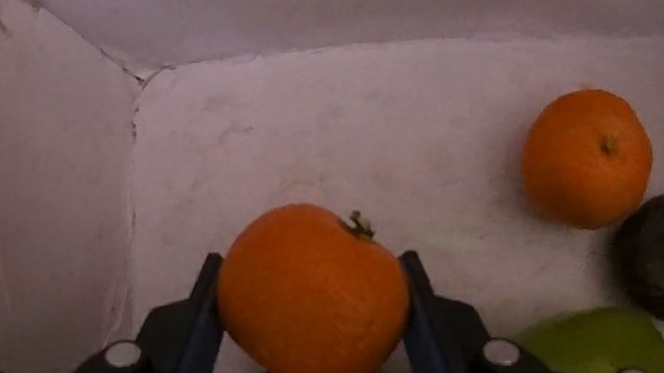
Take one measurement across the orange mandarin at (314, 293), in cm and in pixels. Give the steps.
True size ≈ 3.6 cm
Edges: (265, 368), (355, 233)
Size in pixels = √((355 − 265)² + (368 − 233)²) = 162 px
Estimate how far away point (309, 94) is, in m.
0.153
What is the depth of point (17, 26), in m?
0.099
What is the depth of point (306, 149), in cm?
15.0
